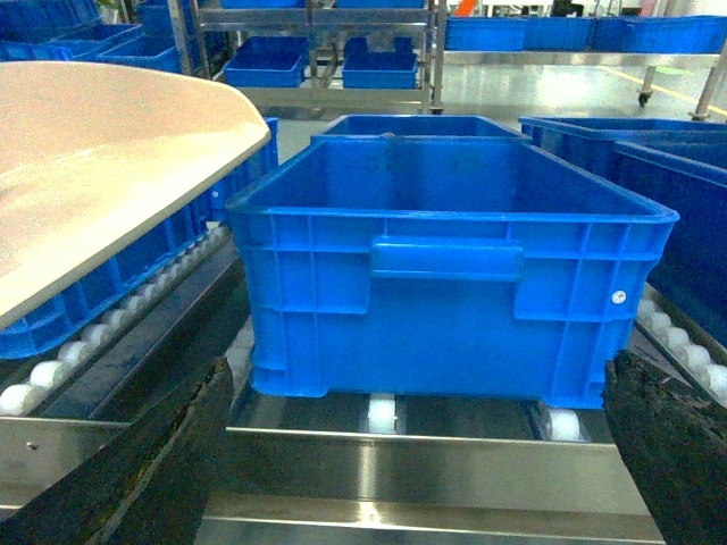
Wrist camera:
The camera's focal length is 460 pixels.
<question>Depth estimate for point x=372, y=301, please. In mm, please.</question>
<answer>340</answer>
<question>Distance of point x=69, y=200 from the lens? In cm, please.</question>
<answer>32.7</answer>
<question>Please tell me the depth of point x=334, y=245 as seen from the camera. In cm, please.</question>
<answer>32.2</answer>
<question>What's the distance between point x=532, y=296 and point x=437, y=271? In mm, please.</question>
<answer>76</answer>
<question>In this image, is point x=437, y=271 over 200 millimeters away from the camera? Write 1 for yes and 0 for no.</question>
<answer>1</answer>
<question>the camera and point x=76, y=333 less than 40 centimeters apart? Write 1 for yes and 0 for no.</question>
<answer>0</answer>
